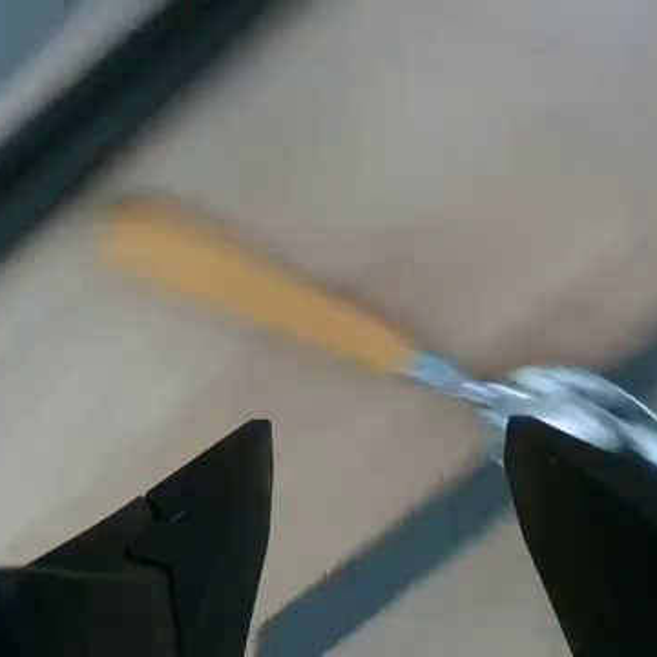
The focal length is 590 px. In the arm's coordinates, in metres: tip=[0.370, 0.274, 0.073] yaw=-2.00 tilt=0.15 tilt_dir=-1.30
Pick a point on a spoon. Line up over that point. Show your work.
Spoon: at (382, 347)
Where the gripper would land: (340, 344)
Offset right in the picture: about 0.012 m
Offset up in the picture: about -0.002 m
Picture right, in the arm's axes = (cos(yaw), sin(yaw)) = (cos(-2.00), sin(-2.00)) = (-0.416, -0.909)
Picture up, in the arm's axes = (-sin(yaw), cos(yaw)) = (0.909, -0.416)
Move = offset right * picture right + offset up * picture up = 0.012 * (-0.416, -0.909) + (-0.002) * (0.909, -0.416) = (-0.007, -0.010) m
New position = tip + move = (0.370, 0.274) + (-0.007, -0.010) = (0.363, 0.264) m
Length of the move = sqrt((-0.007)^2 + (-0.010)^2) = 0.012 m
Lined up already (within 0.02 m)? 0.012 < 0.02, so yes
